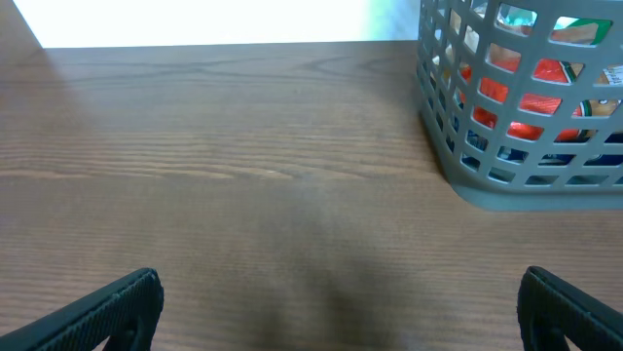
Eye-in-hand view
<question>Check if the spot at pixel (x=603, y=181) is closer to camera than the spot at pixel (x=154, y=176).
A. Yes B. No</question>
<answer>A</answer>
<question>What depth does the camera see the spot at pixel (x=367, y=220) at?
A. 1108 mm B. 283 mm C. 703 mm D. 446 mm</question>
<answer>B</answer>
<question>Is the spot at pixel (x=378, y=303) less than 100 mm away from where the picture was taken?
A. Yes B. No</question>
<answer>B</answer>
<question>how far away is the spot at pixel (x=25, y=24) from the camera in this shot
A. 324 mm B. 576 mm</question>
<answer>B</answer>
